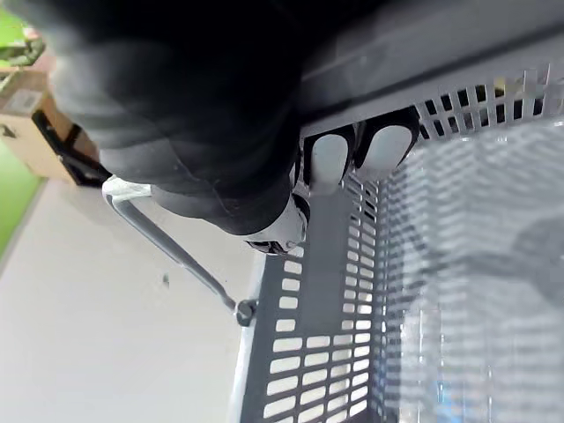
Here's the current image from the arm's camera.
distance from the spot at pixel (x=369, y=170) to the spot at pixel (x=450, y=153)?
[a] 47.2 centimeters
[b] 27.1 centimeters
b
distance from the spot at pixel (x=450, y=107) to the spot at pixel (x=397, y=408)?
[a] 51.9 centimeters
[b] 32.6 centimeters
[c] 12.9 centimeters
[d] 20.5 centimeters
b
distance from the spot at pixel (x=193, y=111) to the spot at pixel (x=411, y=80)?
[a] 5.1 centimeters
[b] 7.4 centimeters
a
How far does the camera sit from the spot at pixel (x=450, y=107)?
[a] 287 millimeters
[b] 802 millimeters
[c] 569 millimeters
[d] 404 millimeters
a
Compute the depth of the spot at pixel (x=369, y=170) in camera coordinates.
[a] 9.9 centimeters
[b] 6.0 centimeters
a
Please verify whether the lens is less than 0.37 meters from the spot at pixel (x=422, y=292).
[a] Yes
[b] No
a
